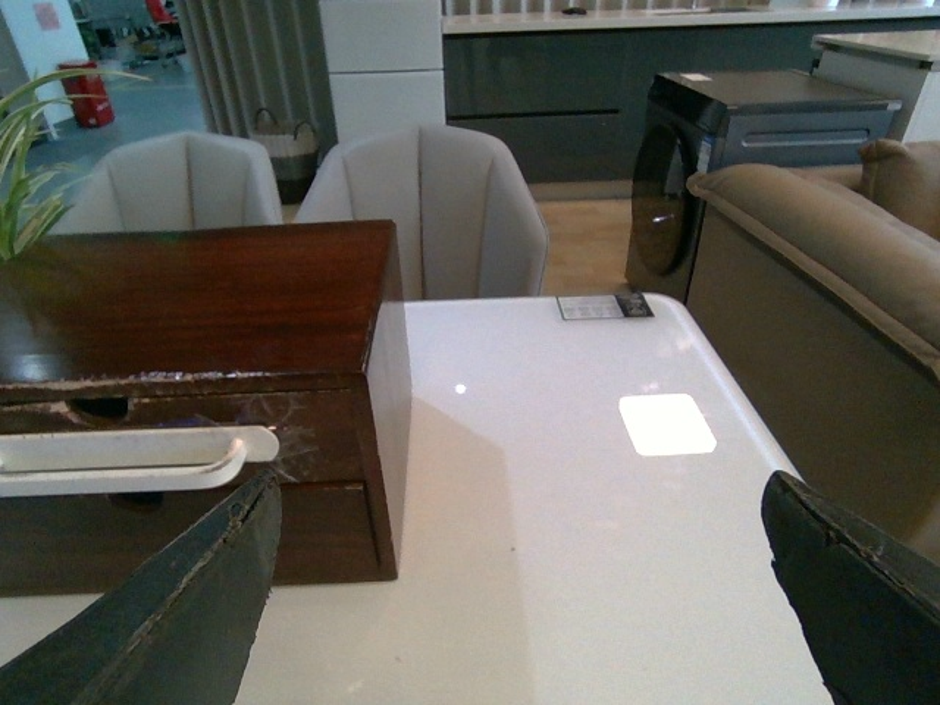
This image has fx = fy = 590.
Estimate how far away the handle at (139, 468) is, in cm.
39.0
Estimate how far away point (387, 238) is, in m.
0.539
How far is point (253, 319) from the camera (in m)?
0.412
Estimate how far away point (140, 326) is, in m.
0.406
